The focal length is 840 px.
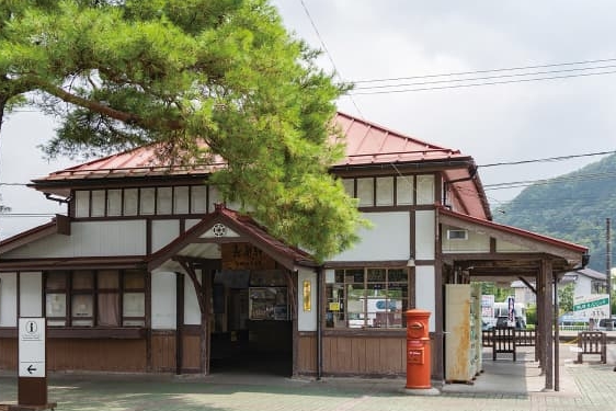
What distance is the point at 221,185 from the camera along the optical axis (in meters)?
12.0

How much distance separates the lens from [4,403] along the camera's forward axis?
13.7 metres

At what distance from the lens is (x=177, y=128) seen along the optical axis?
1211 cm

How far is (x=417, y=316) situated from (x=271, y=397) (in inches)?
118

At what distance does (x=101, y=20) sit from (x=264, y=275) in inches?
591

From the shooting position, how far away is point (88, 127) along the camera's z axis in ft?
48.1

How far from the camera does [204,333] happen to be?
17.8m

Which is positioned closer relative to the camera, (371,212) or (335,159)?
(335,159)

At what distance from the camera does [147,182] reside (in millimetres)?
18238

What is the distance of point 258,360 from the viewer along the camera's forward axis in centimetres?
2268

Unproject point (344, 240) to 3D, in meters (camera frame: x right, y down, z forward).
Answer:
(0.57, 0.55, 13.02)

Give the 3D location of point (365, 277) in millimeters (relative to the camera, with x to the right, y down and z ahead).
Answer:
(1170, 1471, 17011)

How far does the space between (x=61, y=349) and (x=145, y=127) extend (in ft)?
25.6

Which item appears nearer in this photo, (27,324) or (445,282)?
(27,324)

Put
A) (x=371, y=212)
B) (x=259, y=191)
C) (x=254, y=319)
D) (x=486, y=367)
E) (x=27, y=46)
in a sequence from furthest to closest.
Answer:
(x=254, y=319)
(x=486, y=367)
(x=371, y=212)
(x=259, y=191)
(x=27, y=46)

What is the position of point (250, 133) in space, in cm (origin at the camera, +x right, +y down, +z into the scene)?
(-77, -96, 1110)

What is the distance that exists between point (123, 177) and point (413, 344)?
7.40 metres

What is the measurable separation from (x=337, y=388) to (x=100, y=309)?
5.90m

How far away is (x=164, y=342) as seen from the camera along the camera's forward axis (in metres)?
18.0

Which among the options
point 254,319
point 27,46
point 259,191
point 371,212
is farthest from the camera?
point 254,319

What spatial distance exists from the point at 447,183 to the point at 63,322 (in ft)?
29.6

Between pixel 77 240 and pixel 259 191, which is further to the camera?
pixel 77 240

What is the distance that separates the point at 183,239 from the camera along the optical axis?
1609 cm
